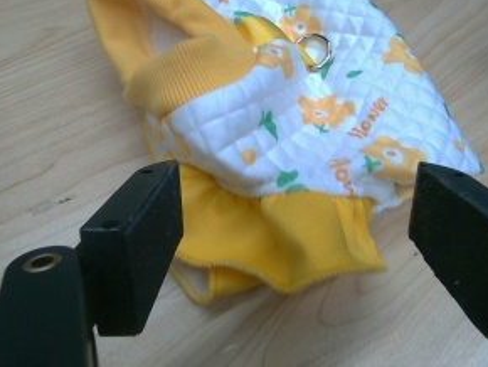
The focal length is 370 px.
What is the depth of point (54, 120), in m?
0.185
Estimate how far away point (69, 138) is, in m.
0.180
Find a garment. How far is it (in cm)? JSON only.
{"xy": [298, 143], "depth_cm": 15.8}
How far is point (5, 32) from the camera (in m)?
0.215
